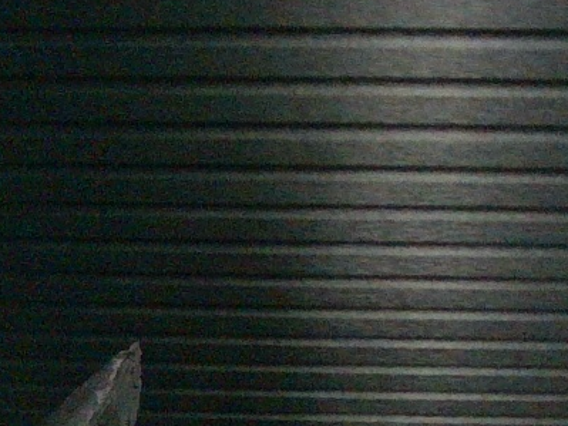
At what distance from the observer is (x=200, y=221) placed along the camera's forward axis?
306 millimetres

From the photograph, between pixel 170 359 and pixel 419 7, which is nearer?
pixel 419 7

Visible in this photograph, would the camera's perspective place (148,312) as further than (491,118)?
Yes

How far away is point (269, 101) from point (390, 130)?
0.196 ft

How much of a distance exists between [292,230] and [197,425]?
168 mm

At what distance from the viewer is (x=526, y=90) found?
10.34 inches

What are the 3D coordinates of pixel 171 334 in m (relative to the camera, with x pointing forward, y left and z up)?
(0.344, 0.067, -0.073)

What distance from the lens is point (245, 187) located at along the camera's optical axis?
0.969 ft

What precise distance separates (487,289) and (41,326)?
0.261 m

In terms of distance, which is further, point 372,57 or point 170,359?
point 170,359

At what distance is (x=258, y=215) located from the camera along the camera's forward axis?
0.303 metres

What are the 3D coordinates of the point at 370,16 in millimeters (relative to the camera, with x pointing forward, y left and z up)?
(253, -38, 86)

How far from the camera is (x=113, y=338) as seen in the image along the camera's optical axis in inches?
13.61

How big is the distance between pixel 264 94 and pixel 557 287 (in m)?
0.193

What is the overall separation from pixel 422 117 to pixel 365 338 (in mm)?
140

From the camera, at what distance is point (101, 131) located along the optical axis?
287 mm

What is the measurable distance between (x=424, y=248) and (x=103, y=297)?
18.5 centimetres

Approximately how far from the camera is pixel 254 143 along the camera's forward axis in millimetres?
284

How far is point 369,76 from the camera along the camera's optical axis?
0.867 ft

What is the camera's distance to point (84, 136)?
0.945 ft

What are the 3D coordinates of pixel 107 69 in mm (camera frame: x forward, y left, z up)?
(272, 81, 67)
